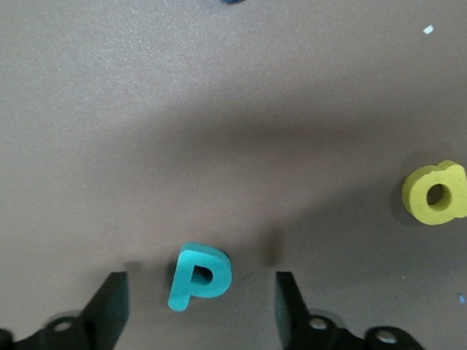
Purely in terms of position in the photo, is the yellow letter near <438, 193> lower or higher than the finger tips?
Higher
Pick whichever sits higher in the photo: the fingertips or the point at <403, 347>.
The fingertips
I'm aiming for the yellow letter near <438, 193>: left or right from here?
Right
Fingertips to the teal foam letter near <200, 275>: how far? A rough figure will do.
Approx. 1 centimetre
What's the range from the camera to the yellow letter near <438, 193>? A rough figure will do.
Approx. 15 centimetres
